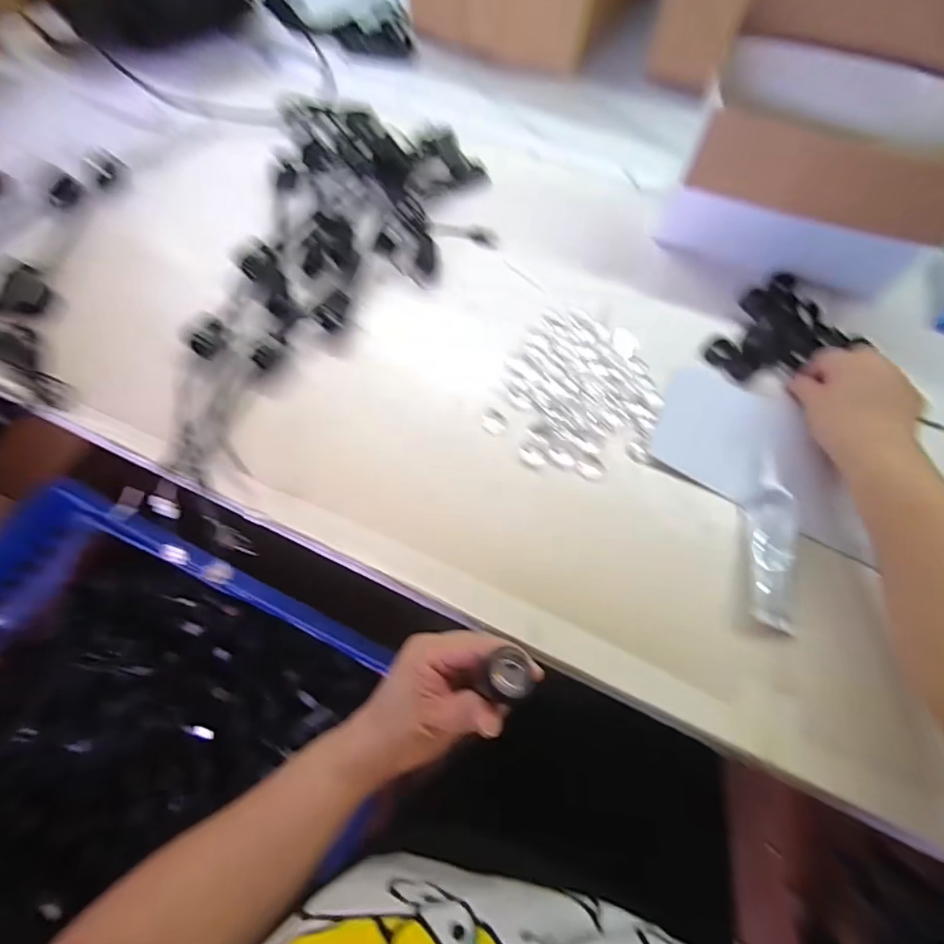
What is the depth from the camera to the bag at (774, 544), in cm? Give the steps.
Edges: (769, 452), (769, 629)
Physical span across the line of sight ≈ 13.6 cm
Span in pixels = 629 − 452 = 177 px
Focal length ≈ 490 px
Depth = focal length × physical span / span in pixels = 490 × 13.6 / 177 = 37.6 cm
